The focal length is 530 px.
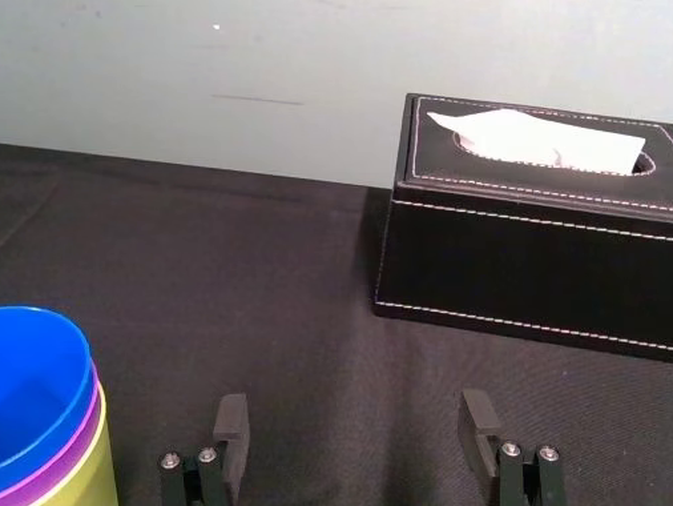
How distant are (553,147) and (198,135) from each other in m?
0.539

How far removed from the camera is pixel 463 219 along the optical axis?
0.895 ft

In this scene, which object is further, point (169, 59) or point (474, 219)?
point (169, 59)

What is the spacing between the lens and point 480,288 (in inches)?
11.83

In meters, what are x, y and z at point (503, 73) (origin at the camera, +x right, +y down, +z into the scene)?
(0.196, -0.211, 0.615)

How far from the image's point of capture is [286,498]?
234 millimetres

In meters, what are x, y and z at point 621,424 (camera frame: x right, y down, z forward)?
(0.149, 0.089, 0.278)

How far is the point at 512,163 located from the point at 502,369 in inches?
4.58

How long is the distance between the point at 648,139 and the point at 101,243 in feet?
1.203

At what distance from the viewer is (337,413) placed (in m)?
0.271

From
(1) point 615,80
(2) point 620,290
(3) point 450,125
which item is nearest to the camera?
(2) point 620,290

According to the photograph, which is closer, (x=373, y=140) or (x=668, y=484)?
(x=668, y=484)

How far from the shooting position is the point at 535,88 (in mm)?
620

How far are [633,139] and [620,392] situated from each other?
0.140 m

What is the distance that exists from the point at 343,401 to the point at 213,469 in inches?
5.35

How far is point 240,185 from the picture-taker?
432 mm

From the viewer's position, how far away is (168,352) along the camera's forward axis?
11.54 inches

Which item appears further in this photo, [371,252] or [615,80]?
[615,80]

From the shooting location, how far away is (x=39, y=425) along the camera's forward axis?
0.198 metres

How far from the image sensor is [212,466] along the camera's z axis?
148 millimetres

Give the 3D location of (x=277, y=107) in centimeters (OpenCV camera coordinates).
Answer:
(-7.8, -19.2, 68.3)

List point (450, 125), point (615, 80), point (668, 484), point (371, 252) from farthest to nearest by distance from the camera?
point (615, 80), point (371, 252), point (450, 125), point (668, 484)

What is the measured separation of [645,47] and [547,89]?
0.348 feet
